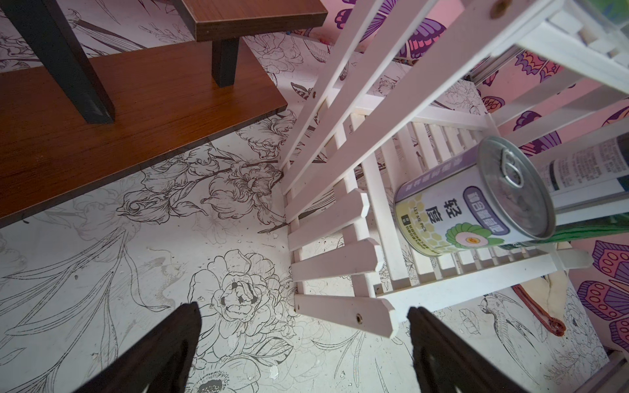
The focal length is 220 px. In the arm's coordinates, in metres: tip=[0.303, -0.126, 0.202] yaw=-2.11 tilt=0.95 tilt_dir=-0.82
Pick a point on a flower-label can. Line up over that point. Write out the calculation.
Flower-label can: pixel (479, 202)
Going straight down, the gripper lands at: (246, 307)
Gap right in the image ≈ 0.120 m
Gap up in the image ≈ 0.062 m
Image right, in the arm's axes = (cos(yaw), sin(yaw)) = (cos(-2.11), sin(-2.11)) = (-0.513, -0.858)
Image up, in the arm's axes = (-sin(yaw), cos(yaw)) = (0.858, -0.513)
Move = gap right · image right + gap up · image up = 0.120 · (-0.513, -0.858) + 0.062 · (0.858, -0.513) = (-0.008, -0.135) m
Target = tip + move = (0.303, -0.126) + (-0.008, -0.135) = (0.295, -0.261) m
Distance to move = √((-0.008)² + (-0.135)²) = 0.135 m
Lined up to begin with (within 0.02 m)? 0.135 ≥ 0.02, so no
